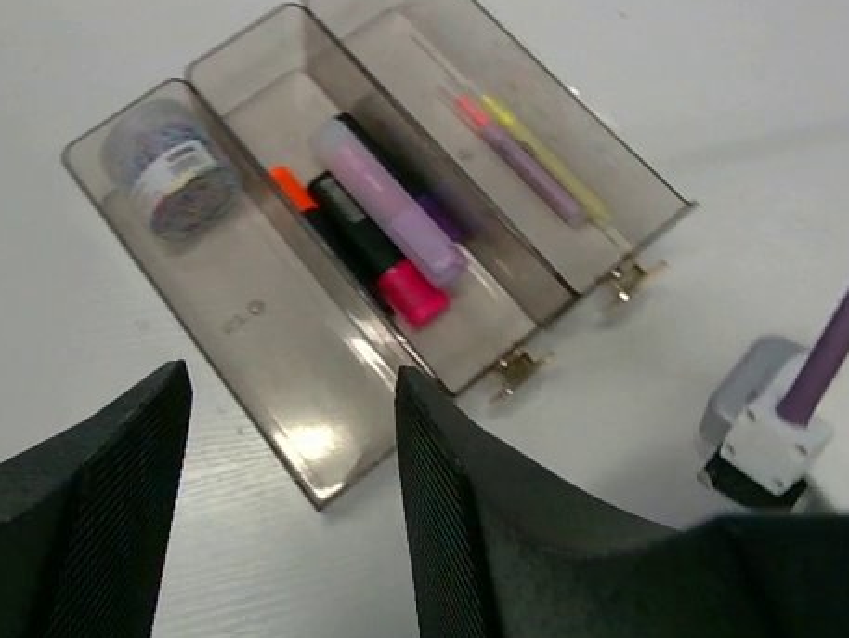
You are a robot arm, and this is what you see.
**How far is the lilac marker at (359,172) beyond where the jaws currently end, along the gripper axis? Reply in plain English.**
To be level with the lilac marker at (359,172), the gripper must still advance 229 mm.

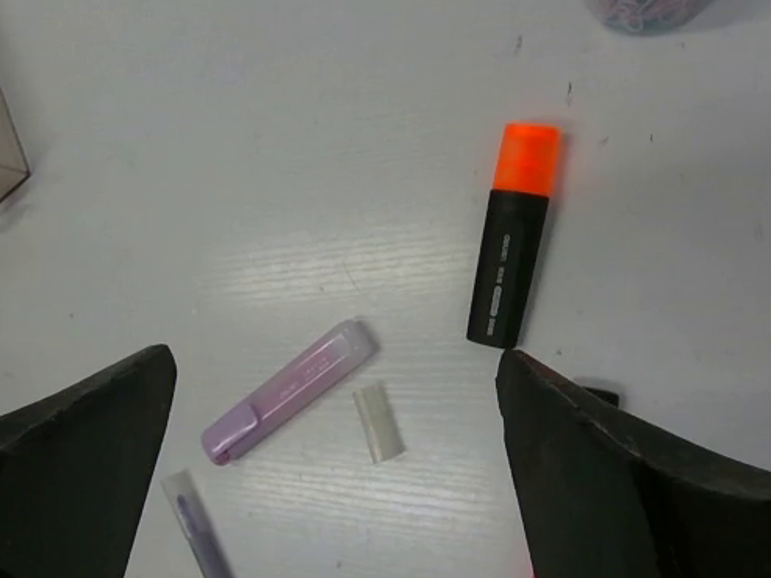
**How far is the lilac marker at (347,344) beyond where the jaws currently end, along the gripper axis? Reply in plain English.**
To be level with the lilac marker at (347,344), the gripper must still advance 103 mm.

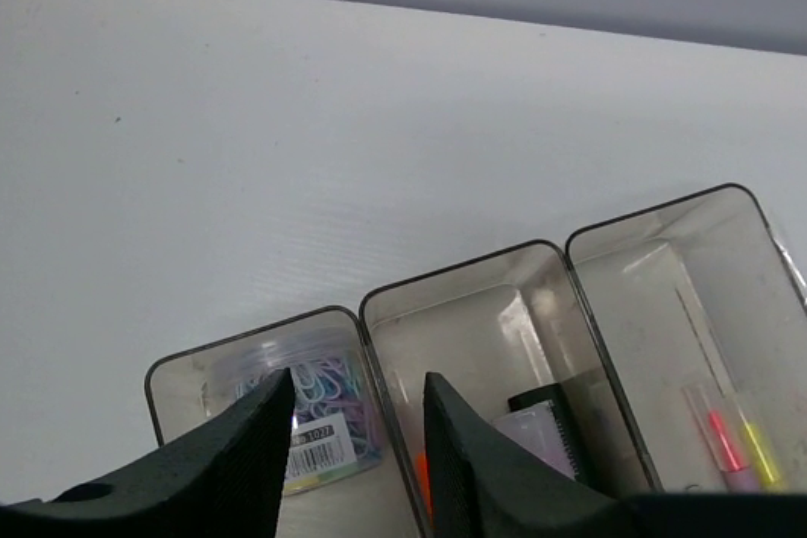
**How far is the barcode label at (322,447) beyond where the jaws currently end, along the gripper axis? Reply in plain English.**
To be level with the barcode label at (322,447), the gripper must still advance 11 mm.

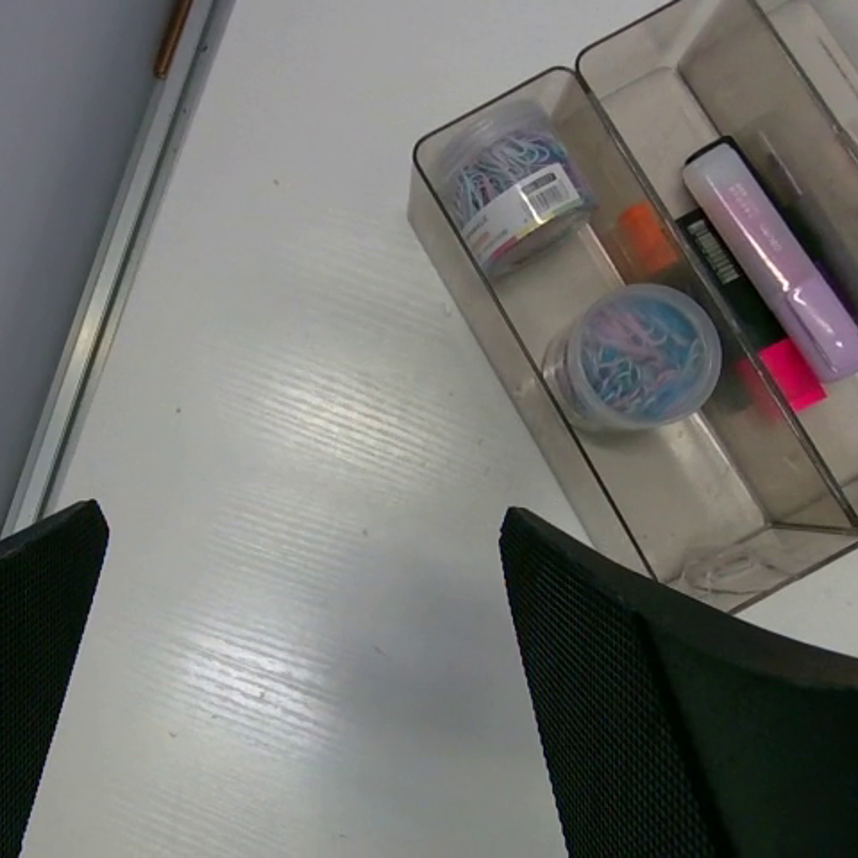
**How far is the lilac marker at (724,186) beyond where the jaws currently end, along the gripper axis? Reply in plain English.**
To be level with the lilac marker at (724,186), the gripper must still advance 210 mm.

